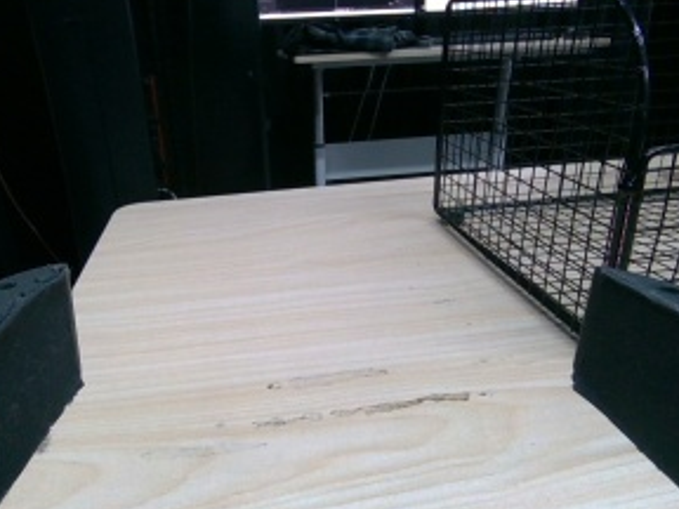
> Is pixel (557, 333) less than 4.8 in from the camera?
No
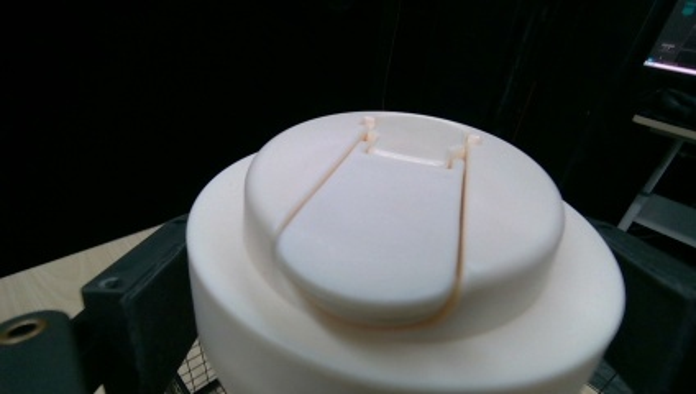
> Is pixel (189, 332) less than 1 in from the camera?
No
